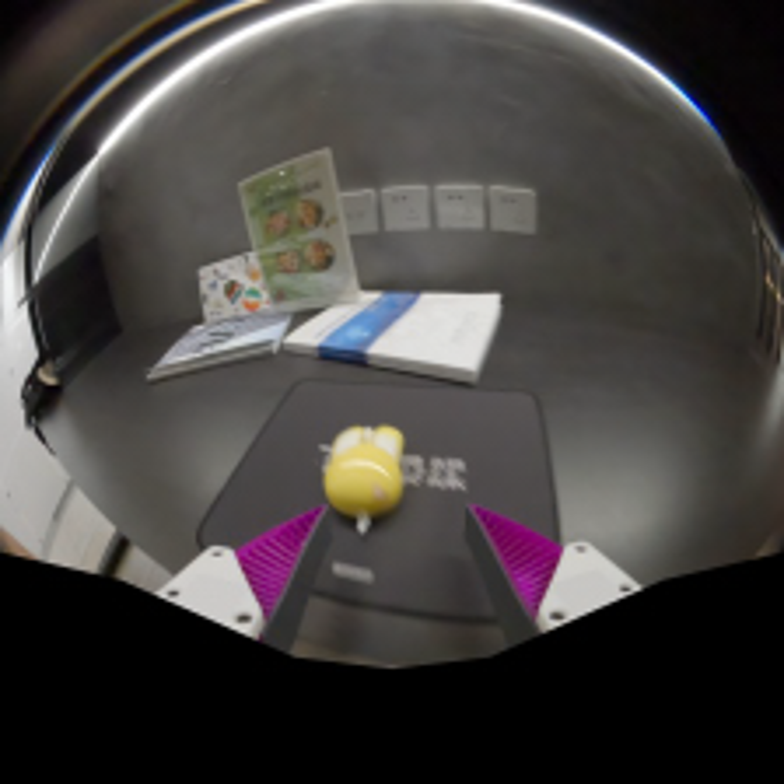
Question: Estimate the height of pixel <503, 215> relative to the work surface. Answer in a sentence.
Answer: Pixel <503, 215> is 0.179 meters above the work surface.

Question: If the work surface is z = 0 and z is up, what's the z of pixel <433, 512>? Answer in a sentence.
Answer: Measured up from the work surface, pixel <433, 512> is at 0.000 meters.

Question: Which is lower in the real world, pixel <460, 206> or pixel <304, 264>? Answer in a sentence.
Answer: Of pixel <460, 206> and pixel <304, 264>, pixel <304, 264> is lower.

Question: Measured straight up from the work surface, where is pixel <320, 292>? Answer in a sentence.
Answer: Relative to the work surface, the height of pixel <320, 292> is 0.046 meters.

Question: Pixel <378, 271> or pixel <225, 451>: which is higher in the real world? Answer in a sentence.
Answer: Of pixel <378, 271> and pixel <225, 451>, pixel <378, 271> is higher.

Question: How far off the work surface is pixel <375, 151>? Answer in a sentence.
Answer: Measured up from the work surface, pixel <375, 151> is at 0.323 meters.

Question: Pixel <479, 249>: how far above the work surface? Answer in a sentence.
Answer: Measured up from the work surface, pixel <479, 249> is at 0.106 meters.

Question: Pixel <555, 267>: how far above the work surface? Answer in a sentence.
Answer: Measured up from the work surface, pixel <555, 267> is at 0.081 meters.

